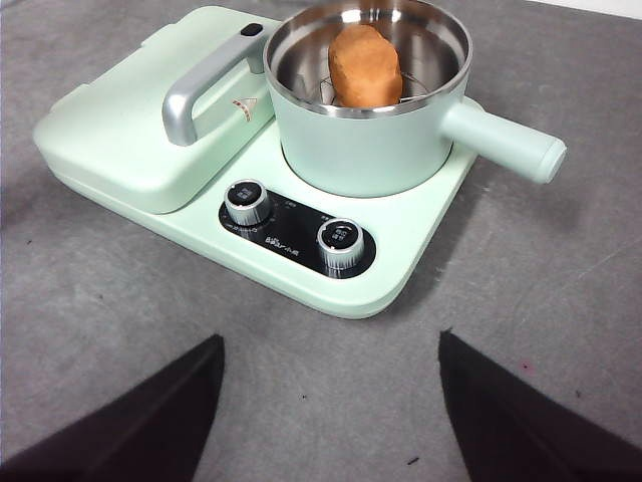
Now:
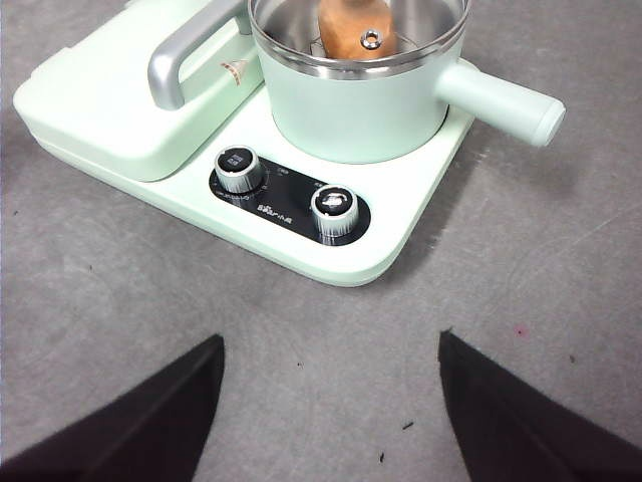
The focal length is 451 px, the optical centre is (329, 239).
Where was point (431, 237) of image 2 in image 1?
[436, 269]
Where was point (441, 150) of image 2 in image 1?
[446, 184]
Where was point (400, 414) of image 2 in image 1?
[406, 449]
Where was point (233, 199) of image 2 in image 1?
[241, 231]
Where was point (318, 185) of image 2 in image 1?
[325, 218]
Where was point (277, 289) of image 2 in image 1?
[283, 320]
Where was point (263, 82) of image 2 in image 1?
[273, 118]
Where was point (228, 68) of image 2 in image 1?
[239, 106]
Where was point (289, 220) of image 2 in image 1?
[296, 252]
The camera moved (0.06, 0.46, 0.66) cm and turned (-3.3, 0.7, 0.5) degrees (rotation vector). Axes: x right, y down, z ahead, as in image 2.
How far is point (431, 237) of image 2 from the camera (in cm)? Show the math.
Match in image 1: (436, 269)
Lens distortion: small
With the camera's turn undone = (436, 269) rotated by (3.3, -0.7, -0.5) degrees = (430, 242)
Disparity in y = 242 - 237 = 5 px, too small to triangulate
Depth by eye ~ 38.4 cm
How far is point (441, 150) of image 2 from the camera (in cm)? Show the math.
Match in image 1: (446, 184)
Lens distortion: small
With the camera's turn undone = (446, 184) rotated by (3.3, -0.7, -0.5) degrees = (441, 157)
Disparity in y = 157 - 150 = 7 px, too small to triangulate
Depth by eye ~ 36.5 cm
